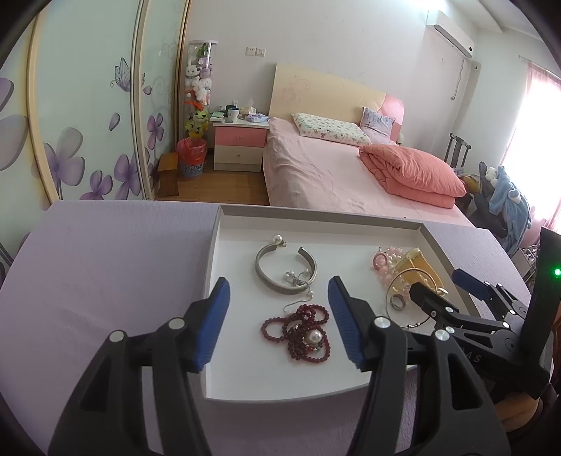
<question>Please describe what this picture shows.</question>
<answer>A black gripper is positioned over a white tray holding several pieces of jewellery on a table, with a bedroom visible in the background.</answer>
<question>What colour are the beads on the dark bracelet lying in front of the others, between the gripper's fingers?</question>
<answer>Dark red</answer>
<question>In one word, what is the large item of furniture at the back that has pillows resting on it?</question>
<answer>Bed</answer>
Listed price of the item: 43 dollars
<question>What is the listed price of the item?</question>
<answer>The listed price of the item is 43 dollars.</answer>
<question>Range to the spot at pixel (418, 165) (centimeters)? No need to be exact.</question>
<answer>107 centimeters from the camera.</answer>
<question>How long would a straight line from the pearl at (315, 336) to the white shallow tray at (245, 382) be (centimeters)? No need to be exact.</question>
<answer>About 7 centimeters apart.</answer>
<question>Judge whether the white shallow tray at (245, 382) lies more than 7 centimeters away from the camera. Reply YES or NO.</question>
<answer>YES</answer>
